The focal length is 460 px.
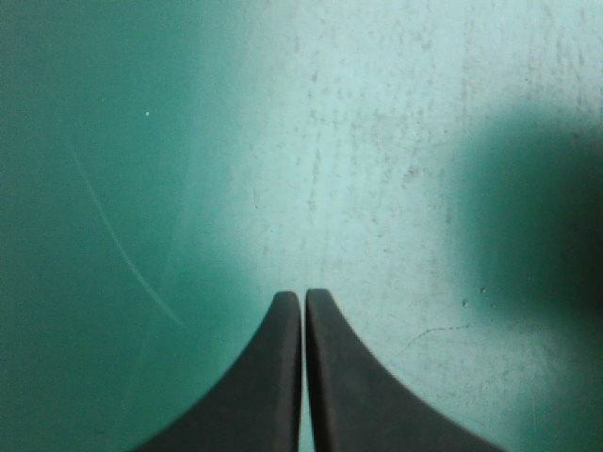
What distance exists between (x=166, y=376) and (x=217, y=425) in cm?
17.4

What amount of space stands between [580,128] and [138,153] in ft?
0.817

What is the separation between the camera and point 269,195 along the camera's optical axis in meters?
0.239

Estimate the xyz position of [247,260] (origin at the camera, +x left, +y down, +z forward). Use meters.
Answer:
(0.025, 0.029, 0.234)

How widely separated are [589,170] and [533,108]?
49 millimetres

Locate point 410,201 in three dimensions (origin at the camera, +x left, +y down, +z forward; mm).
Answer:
(-61, -1, 252)

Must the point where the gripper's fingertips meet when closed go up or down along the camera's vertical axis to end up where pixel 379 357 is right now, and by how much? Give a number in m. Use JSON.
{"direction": "down", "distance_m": 0.048}

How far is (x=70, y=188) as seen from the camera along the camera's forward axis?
0.733 ft

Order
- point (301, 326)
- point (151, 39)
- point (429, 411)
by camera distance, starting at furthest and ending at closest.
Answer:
point (151, 39), point (301, 326), point (429, 411)

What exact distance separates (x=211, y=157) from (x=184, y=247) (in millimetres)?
47

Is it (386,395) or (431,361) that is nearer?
(386,395)

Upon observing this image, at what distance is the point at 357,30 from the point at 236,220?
0.406ft

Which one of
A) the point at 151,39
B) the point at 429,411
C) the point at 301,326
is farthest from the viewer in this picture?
the point at 151,39

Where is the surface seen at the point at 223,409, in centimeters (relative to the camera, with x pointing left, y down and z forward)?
(1.1, 3.0, 6.9)

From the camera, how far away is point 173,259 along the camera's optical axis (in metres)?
0.228

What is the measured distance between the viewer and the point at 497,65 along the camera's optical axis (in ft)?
0.887

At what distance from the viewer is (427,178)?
0.838 ft

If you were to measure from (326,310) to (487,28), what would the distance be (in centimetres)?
23.4

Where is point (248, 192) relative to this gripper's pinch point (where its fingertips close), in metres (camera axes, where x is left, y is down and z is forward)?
(0.027, -0.037, 0.117)

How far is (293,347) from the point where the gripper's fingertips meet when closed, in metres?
0.031

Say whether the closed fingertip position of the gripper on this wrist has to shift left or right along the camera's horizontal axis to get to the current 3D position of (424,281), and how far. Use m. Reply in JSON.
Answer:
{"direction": "right", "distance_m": 0.066}

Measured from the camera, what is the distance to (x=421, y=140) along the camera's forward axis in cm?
25.7

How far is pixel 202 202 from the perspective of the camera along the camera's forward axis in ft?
0.765

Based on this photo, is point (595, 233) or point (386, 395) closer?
point (386, 395)

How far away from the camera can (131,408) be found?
21.8 centimetres

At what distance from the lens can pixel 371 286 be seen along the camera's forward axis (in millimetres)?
243
